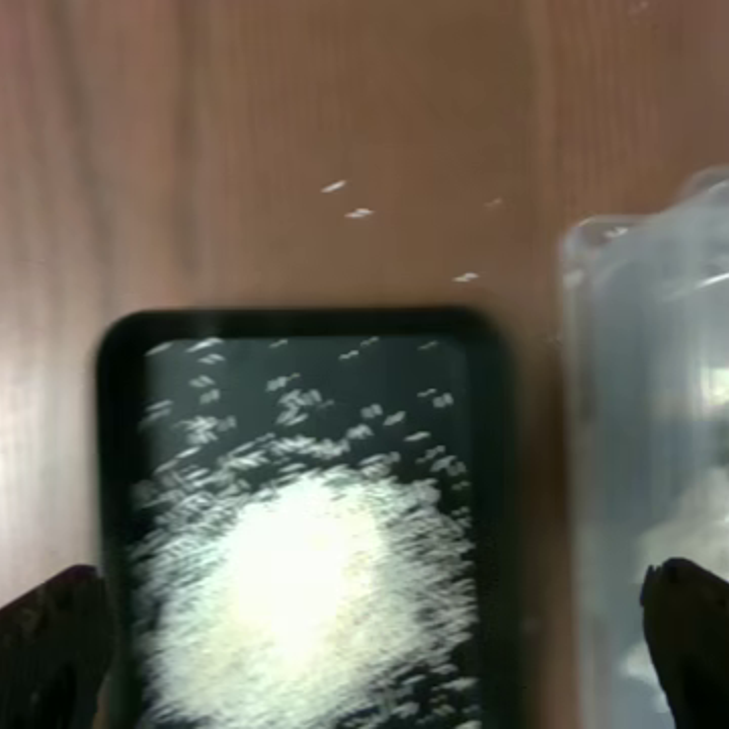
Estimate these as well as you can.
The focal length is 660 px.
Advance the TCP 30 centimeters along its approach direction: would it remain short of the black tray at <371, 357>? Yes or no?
No.
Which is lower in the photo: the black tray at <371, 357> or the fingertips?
The fingertips.
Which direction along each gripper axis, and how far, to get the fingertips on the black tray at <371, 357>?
Left: 0.1 centimeters; down: 7.3 centimeters; forward: 23.6 centimeters.
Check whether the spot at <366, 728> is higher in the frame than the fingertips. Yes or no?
No.
